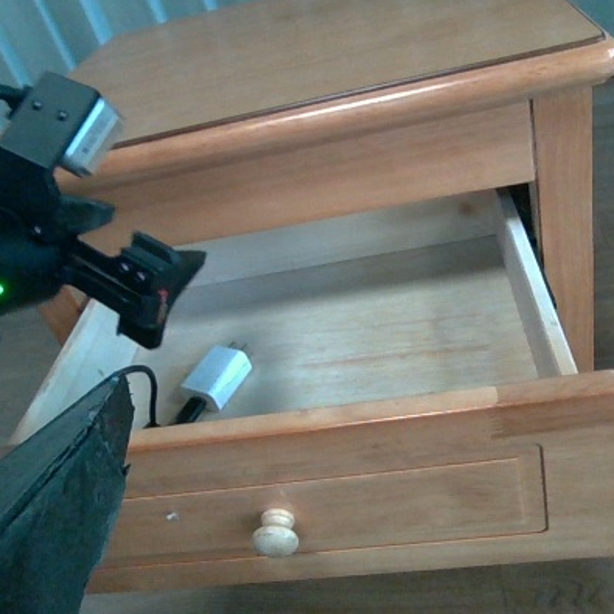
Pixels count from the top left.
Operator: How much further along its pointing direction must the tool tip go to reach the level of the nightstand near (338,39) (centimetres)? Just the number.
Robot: 43.6
